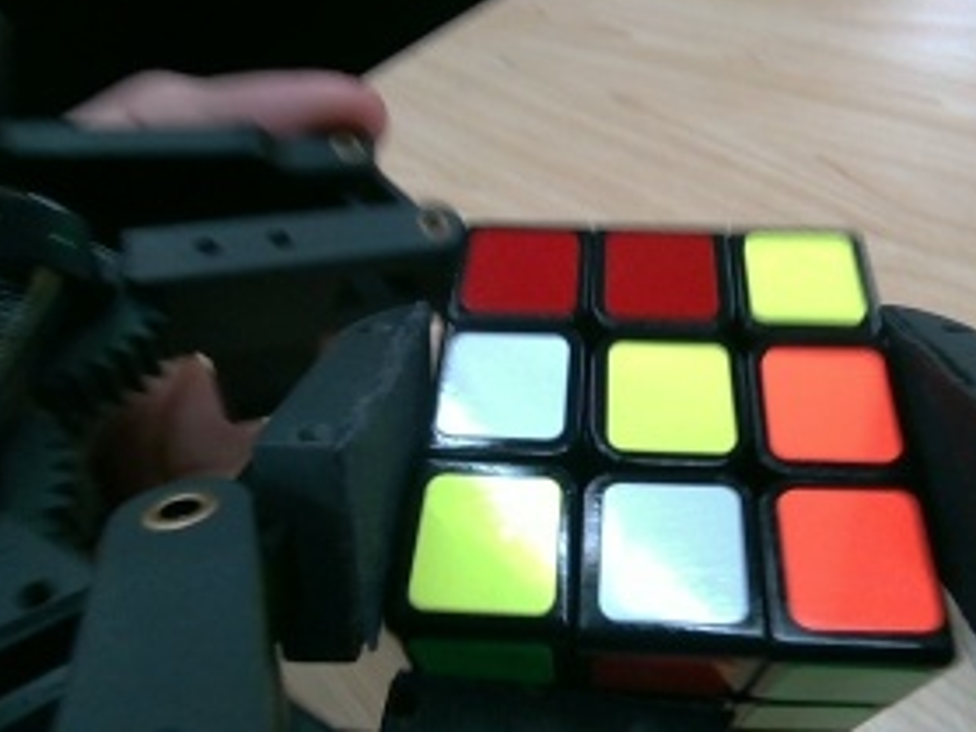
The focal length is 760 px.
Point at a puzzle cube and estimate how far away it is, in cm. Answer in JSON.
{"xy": [673, 418], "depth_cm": 8.5}
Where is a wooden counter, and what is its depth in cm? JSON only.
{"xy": [970, 85], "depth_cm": 33.6}
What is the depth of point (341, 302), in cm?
12.1
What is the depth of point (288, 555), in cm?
6.6
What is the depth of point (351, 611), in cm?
6.9
